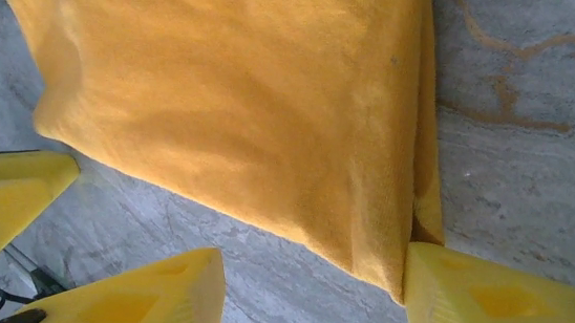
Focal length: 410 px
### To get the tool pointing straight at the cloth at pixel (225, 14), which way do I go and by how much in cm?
Left: 2.5 centimetres / up: 4.7 centimetres

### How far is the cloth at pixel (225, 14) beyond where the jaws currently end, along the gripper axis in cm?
Approximately 4.8 centimetres

